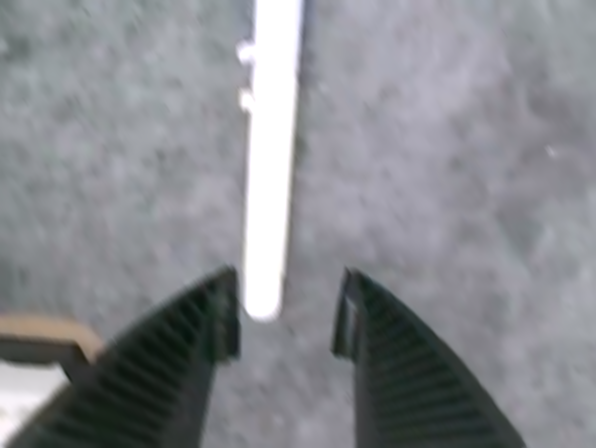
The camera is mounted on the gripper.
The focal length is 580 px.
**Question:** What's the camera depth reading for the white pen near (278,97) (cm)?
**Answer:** 15.3 centimeters.

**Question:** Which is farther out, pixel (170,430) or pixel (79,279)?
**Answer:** Pixel (79,279).

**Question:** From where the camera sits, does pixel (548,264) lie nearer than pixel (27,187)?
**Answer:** No.

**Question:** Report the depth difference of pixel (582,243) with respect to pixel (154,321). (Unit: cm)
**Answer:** 7.5 centimeters.

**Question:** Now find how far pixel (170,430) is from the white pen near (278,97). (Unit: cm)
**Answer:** 9.2 centimeters.

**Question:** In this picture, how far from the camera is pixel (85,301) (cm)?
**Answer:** 17.7 centimeters.

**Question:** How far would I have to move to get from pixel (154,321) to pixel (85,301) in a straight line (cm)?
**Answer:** 7.5 centimeters.

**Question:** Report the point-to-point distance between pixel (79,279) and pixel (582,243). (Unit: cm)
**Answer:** 15.7 centimeters.

